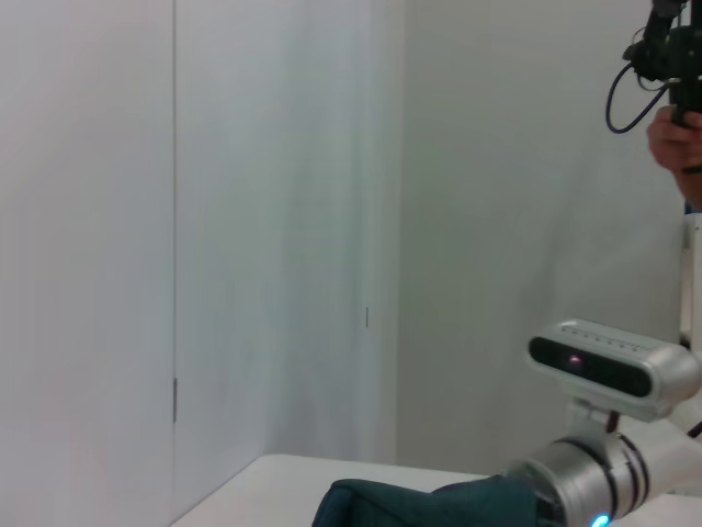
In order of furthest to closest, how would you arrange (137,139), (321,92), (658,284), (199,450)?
(658,284)
(321,92)
(199,450)
(137,139)

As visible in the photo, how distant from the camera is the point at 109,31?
53.8cm

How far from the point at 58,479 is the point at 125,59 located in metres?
0.335

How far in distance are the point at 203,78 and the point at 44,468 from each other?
0.400 m

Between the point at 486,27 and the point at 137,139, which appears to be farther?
the point at 486,27

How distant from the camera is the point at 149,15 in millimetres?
591

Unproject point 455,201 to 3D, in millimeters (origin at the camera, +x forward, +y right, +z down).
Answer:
(1716, 287, -168)

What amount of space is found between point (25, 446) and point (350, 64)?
92.9 cm

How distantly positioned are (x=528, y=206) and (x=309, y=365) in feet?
2.857

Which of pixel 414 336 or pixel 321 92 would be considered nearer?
pixel 321 92

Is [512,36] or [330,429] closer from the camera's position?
[330,429]

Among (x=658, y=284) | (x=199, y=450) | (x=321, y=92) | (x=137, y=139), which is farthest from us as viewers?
(x=658, y=284)

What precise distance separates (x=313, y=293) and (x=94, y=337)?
1.753 feet

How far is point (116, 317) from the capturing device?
55.8 cm

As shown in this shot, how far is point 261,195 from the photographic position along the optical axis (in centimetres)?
83.6

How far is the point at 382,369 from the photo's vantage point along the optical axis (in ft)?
5.135

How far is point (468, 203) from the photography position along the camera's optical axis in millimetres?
1709

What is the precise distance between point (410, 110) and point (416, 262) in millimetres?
395

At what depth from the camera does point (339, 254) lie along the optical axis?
118.2 centimetres

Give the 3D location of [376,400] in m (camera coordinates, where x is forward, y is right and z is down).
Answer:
(1.523, 0.075, 0.304)

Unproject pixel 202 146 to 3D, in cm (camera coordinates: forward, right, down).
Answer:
(68.9, -14.5, -12.4)

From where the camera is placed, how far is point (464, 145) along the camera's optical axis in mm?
1706

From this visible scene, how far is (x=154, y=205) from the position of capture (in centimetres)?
60.6
